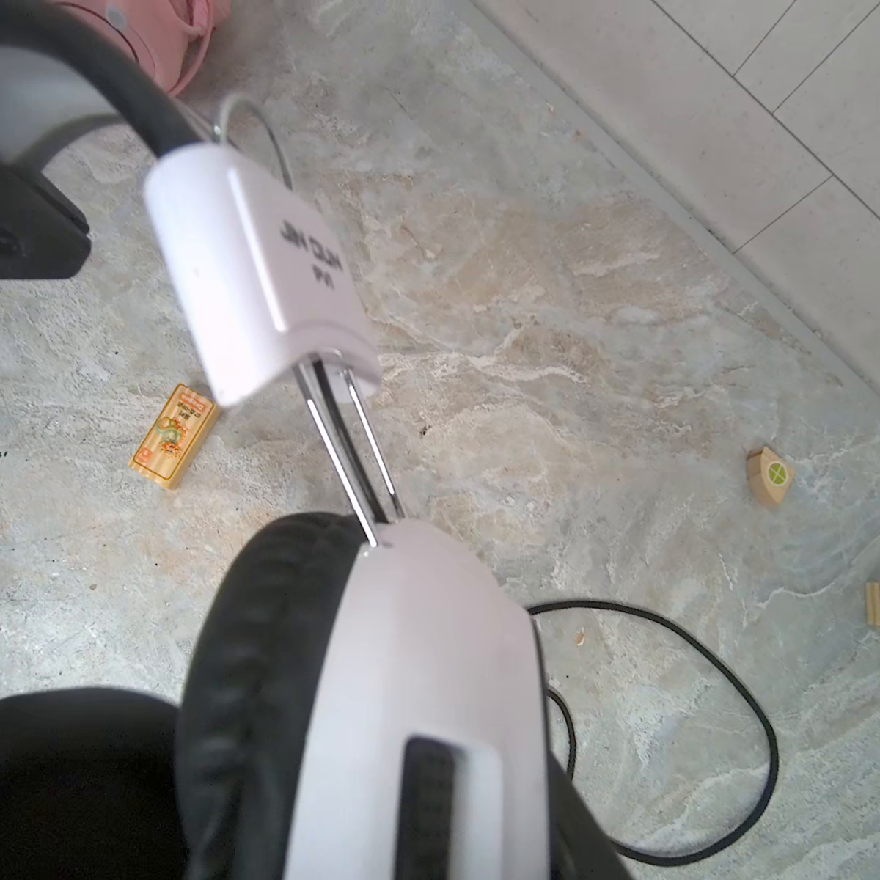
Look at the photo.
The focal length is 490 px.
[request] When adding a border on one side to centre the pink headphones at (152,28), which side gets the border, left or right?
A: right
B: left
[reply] B
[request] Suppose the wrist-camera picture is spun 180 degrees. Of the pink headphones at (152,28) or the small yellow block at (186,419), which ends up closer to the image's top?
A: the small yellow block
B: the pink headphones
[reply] A
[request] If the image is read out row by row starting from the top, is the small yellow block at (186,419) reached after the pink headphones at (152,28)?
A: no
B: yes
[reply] B
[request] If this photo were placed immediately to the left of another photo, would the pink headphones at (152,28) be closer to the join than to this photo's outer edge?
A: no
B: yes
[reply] A
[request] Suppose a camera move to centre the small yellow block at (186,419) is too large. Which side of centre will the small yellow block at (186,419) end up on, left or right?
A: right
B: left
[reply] A
